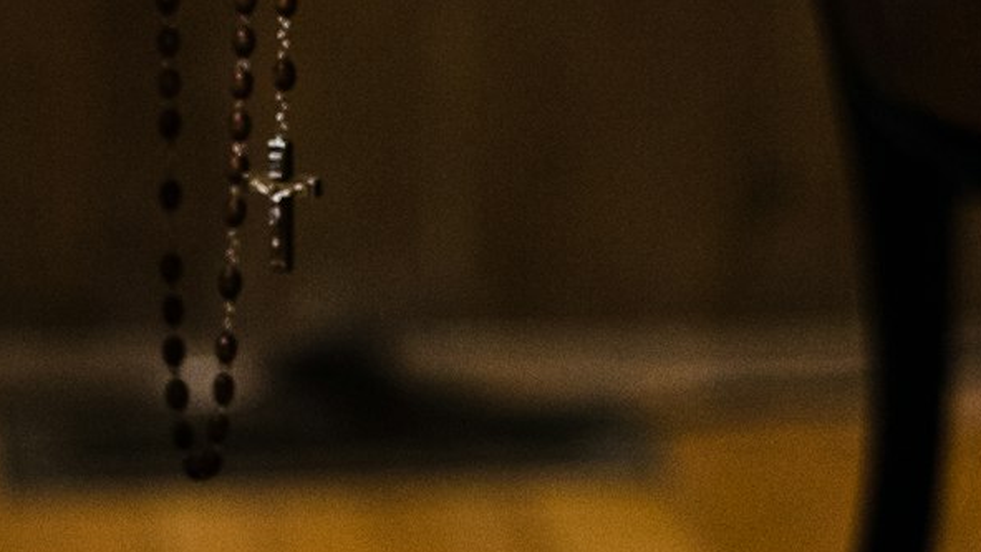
Between the point at (880, 191) and the rosary seen at (249, 19), the one that comes first in depth is the rosary seen at (249, 19).
The cross pendant seen at (282, 199) appears at a camera distance of 841 mm.
The Euclidean distance from the rosary seen at (249, 19) to the cross pendant seen at (282, 199) measures 42 mm.
